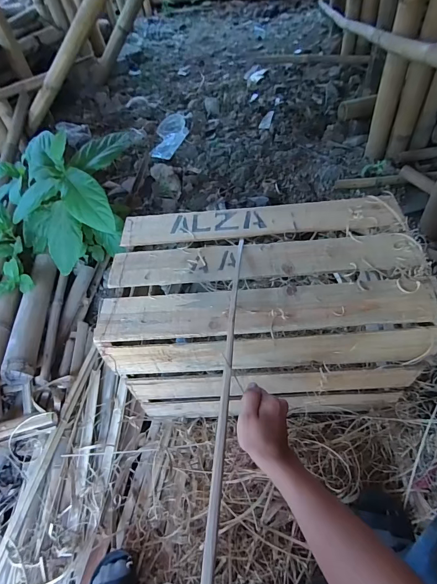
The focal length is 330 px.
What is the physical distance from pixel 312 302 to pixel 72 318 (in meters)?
0.796

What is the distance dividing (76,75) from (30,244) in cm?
168.3

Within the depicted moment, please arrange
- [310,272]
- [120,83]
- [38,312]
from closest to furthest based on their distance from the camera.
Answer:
[310,272]
[38,312]
[120,83]

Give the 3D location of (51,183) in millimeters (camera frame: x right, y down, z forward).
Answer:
(-491, -309, 1003)

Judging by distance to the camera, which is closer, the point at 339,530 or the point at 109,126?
the point at 339,530

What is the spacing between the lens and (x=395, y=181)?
1.331 meters

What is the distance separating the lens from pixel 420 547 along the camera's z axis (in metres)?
0.421

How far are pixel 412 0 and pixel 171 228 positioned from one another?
3.850ft

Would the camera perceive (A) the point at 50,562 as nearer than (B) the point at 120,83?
Yes

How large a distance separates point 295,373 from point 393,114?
1267 millimetres

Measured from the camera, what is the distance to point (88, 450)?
761 millimetres

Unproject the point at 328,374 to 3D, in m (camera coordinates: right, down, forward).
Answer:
(0.212, 0.162, 0.615)

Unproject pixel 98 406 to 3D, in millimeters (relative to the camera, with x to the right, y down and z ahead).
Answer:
(-321, 311, 837)

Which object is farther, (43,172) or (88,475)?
(43,172)

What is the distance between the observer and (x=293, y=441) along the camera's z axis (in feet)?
2.231

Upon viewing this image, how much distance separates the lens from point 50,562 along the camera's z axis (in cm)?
60.6

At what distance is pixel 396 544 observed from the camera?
1.738 ft

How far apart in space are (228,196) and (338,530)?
132.7 centimetres

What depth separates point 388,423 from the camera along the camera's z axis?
70.7cm

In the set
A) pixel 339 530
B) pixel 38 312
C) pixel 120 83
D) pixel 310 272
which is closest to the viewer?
pixel 339 530

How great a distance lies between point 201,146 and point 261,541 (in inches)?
64.78

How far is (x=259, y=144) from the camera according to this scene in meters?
1.683

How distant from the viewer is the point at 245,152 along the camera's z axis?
1.645 m
